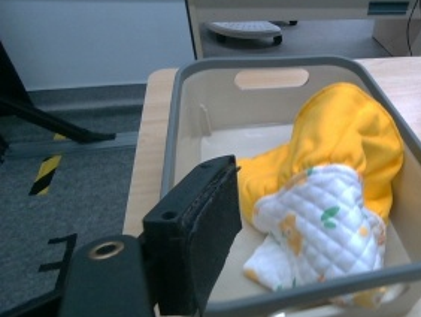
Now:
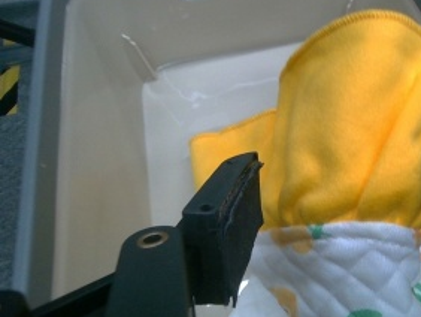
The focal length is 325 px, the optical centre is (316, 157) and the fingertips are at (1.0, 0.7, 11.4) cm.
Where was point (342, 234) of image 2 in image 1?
[322, 171]
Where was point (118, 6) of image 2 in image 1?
[204, 88]
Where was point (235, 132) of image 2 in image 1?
[262, 157]
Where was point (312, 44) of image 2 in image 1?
[313, 99]
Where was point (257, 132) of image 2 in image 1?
[277, 155]
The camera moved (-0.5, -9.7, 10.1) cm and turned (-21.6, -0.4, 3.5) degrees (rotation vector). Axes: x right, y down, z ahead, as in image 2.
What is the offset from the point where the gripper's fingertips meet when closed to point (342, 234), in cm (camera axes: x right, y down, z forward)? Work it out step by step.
Same point in image 1: (322, 171)
Lens distortion: small
Without the rotation = (322, 171) rotated by (21.6, 0.4, -3.5) degrees = (322, 44)
Disparity in y = 44 - 234 = -190 px
Pixels from centre = 44 - 157 = -113 px
Depth = (focal length × move down - pixels from centre × move ahead) / disparity = (325 × (-9.7) - (-113) × 10.1) / (-190) = (-3152.5 - (-1141.3)) / (-190) = -2011.2 / (-190) = 10.6 cm
Right of the camera = (x - centre x) × depth / focal length = (342 - 316) × 10.6 / 325 = 0.8 cm
Down from the camera = (y - centre y) × depth / focal length = (234 - 157) × 10.6 / 325 = 2.5 cm
From the fingertips = (right, down, depth) - fingertips = (0.8, 2.5, 10.6) - (1.0, 0.7, 11.4) = (-0.2, 1.8, -0.8) cm
Between the fingers? maybe
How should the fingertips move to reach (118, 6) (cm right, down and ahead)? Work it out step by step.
Same point in image 1: (204, 88)
Lens distortion: small
Without the rotation = (204, 88) rotated by (21.6, 0.4, -3.5) degrees = (179, -49)
Disparity in x = 179 - 118 = 61 px
Pixels from centre = 179 - 316 = -137 px
Depth = (focal length × move right - pixels from centre × move ahead) / disparity = (325 × (-0.5) - (-137) × 10.1) / 61 = (-162.5 - (-1383.7)) / 61 = 1221.2 / 61 = 20.0 cm
Right of the camera ≈ -12.3 cm
Down from the camera ≈ -9.4 cm
From the fingertips = (right, down, depth) - fingertips = (-12.3, -9.4, 20.0) - (1.0, 0.7, 11.4) = (-13.3, -10.1, 8.6) cm
Between the fingers? no
